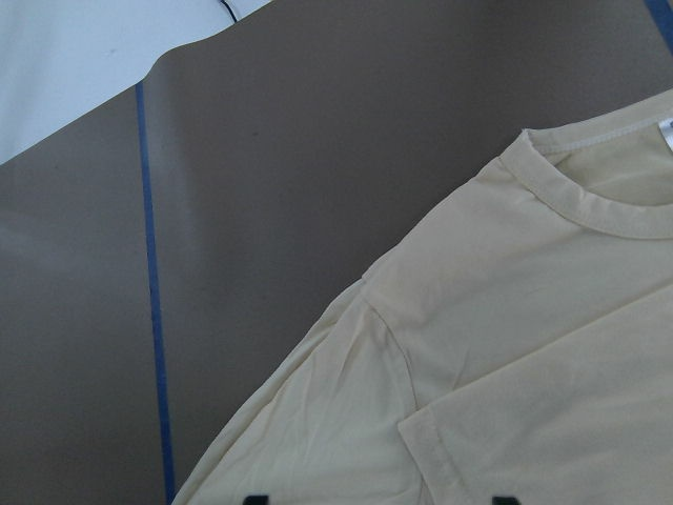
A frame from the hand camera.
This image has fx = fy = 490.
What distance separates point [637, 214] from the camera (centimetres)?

roughly 25.7 cm

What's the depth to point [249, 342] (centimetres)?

roughly 35.4 cm

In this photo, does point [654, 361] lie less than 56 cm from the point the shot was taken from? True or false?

true

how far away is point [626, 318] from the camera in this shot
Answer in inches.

roughly 9.8 in

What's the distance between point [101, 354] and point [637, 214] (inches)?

roughly 16.2 in

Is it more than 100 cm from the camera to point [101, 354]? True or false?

false

